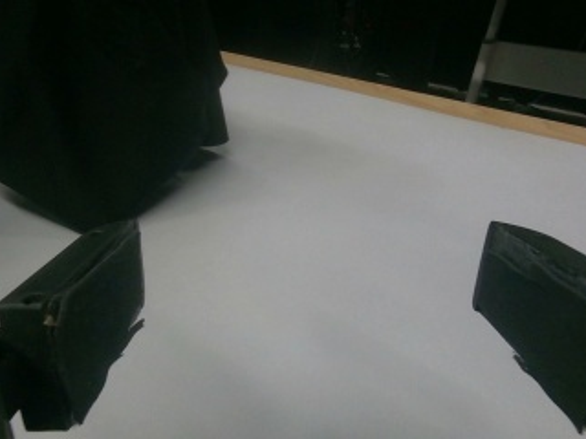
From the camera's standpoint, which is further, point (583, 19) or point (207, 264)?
point (583, 19)

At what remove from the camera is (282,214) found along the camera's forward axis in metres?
0.29

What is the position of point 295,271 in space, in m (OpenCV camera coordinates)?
(0.001, 0.032, 0.244)

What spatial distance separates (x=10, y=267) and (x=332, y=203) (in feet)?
0.72

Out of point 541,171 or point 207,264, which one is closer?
point 207,264

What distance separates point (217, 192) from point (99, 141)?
3.74 inches

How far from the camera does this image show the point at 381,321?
217 mm

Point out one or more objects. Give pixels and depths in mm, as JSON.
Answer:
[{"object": "cloth", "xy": [63, 101], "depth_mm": 220}]

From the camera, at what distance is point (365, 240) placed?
0.27 metres

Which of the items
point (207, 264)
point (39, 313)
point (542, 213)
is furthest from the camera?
point (542, 213)

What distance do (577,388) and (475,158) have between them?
1.059 feet

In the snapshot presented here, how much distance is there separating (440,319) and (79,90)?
0.24 meters

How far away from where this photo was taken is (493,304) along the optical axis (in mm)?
86

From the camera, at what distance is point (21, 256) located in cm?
24.7

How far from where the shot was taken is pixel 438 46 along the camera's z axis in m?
1.76

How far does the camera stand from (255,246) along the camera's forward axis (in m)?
0.26

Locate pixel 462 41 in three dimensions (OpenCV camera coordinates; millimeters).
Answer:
(708, -751, 1708)

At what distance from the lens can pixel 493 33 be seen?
1501 mm
